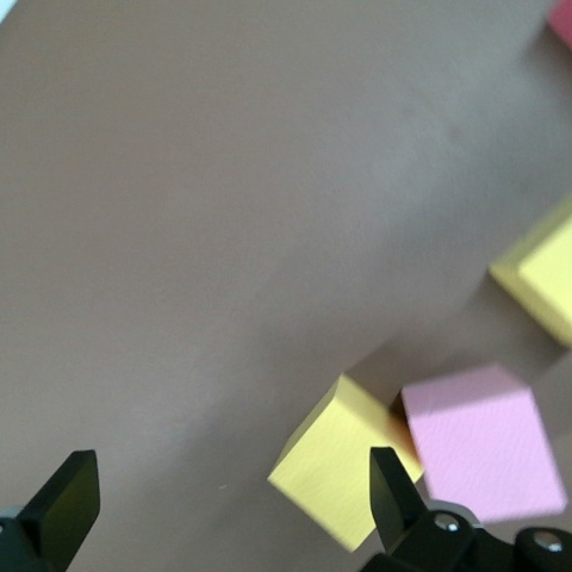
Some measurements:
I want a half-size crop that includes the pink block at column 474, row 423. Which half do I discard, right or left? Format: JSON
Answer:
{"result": "left"}
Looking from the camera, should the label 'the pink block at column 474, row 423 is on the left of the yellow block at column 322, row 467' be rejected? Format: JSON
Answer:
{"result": "yes"}
